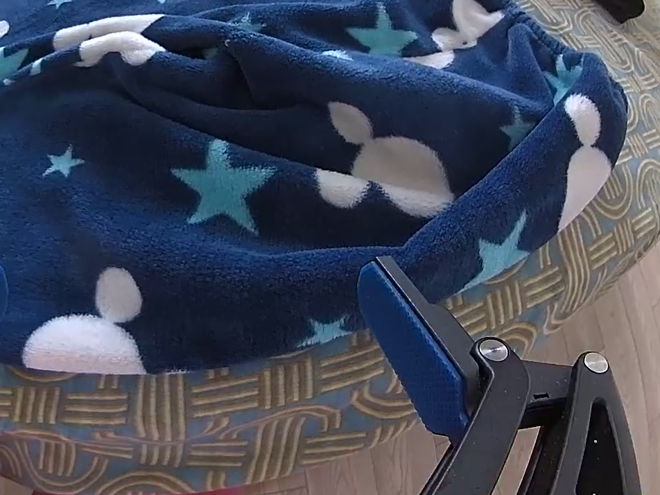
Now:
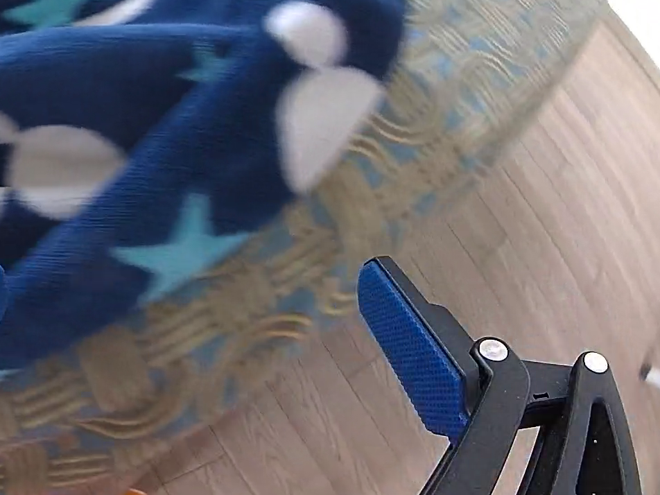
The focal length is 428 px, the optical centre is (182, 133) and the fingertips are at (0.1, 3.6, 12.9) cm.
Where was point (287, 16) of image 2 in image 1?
[576, 104]
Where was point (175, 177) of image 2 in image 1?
[517, 197]
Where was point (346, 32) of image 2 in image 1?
[601, 124]
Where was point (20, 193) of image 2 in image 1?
[378, 185]
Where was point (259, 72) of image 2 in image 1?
[562, 140]
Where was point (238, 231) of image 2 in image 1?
[526, 250]
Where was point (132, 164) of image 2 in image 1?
[494, 182]
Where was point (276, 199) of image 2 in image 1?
[549, 233]
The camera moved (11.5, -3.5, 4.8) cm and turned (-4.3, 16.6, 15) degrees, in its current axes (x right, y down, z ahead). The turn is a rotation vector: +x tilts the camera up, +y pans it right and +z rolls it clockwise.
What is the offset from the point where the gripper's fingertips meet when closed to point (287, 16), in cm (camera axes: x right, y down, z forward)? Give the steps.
Match in image 1: (576, 104)
Lens distortion: too large to triangulate
Estimated depth ≈ 18.0 cm
Right of the camera ≈ 4.6 cm
Down from the camera ≈ -5.2 cm
Offset = (right, down, depth) - fingertips = (4.6, -5.2, 18.0) - (0.1, 3.6, 12.9) = (4.5, -8.8, 5.1) cm
Is that point where the fingertips would close? no
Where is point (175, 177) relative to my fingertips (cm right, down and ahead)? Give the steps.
Match in image 1: (517, 197)
Lens distortion: too large to triangulate
Estimated depth ≈ 15.9 cm
Right of the camera = (x - centre x) * depth / focal length = (175 - 182) * 15.9 / 428 = -0.3 cm
Down from the camera = (y - centre y) * depth / focal length = (177 - 133) * 15.9 / 428 = 1.6 cm
Offset = (right, down, depth) - fingertips = (-0.3, 1.6, 15.9) - (0.1, 3.6, 12.9) = (-0.4, -2.0, 3.0) cm
Is that point where the fingertips would close? no
